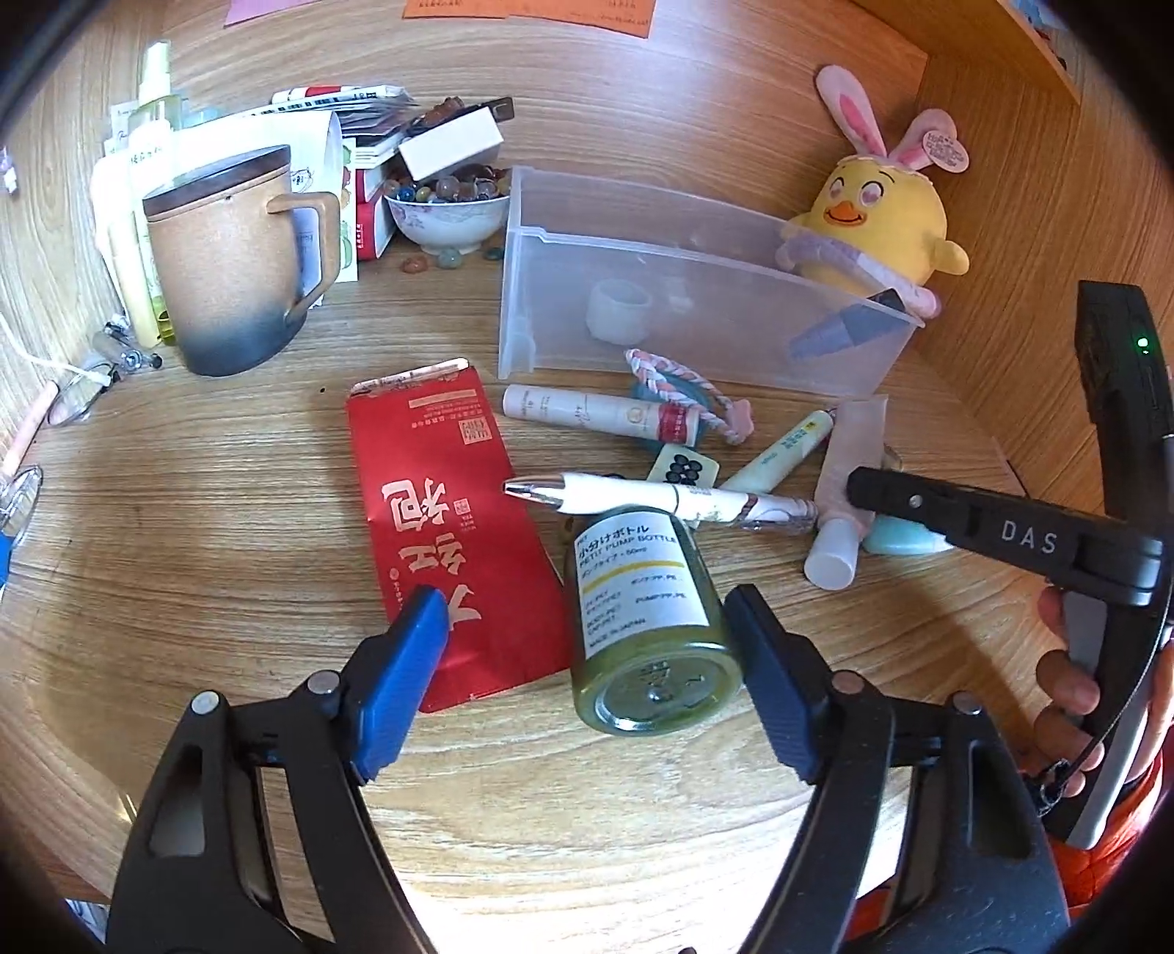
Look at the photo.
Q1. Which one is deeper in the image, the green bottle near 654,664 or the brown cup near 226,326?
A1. brown cup

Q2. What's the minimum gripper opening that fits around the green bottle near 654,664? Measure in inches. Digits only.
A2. 1.4

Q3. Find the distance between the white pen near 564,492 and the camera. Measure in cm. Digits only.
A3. 12.4

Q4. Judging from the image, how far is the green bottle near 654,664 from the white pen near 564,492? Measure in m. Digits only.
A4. 0.053

